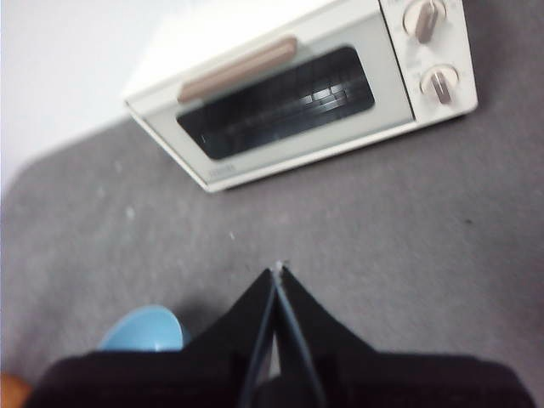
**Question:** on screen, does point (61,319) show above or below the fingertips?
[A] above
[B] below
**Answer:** B

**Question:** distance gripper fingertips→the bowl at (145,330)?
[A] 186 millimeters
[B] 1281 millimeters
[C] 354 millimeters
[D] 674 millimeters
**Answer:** C

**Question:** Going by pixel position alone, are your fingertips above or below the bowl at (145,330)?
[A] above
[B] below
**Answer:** A

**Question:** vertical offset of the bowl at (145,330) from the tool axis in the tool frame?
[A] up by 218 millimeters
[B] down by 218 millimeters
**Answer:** B

